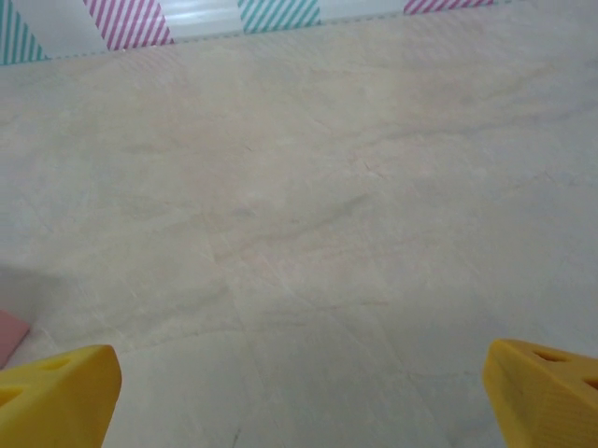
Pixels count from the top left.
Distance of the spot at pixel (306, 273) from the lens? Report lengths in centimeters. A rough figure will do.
around 19cm
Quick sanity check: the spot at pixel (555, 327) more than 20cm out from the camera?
no
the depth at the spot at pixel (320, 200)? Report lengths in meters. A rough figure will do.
around 0.22m
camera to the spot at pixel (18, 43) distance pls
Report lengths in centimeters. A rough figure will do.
around 45cm
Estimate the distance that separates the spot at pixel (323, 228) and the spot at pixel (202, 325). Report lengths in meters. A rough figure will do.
around 0.08m
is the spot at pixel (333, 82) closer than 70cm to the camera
yes
